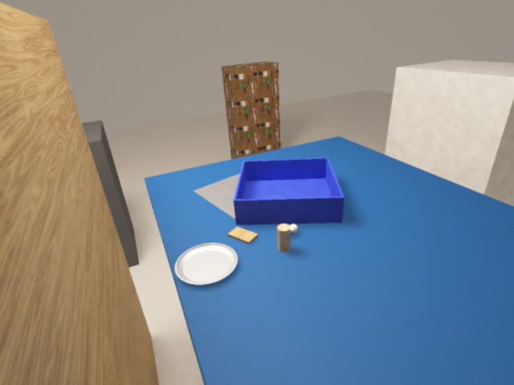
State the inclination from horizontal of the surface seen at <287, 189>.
0°
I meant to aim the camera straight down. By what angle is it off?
63°
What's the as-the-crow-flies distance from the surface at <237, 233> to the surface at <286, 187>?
28.6 centimetres
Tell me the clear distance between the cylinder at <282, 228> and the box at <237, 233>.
6.5 centimetres
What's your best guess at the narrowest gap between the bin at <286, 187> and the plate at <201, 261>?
9.7 centimetres
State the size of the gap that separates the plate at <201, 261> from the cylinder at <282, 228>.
9.7 centimetres
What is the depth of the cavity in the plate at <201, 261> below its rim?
0.8 centimetres
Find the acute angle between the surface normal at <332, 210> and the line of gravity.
90°
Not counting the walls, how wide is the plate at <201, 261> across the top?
13.0 centimetres
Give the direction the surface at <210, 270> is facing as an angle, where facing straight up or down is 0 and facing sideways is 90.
0°
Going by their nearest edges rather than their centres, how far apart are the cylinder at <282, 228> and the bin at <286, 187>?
8.8 centimetres
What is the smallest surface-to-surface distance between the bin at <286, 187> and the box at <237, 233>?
1.8 centimetres
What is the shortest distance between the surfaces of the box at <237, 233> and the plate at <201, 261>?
4.1 centimetres
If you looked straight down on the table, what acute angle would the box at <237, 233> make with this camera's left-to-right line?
36°
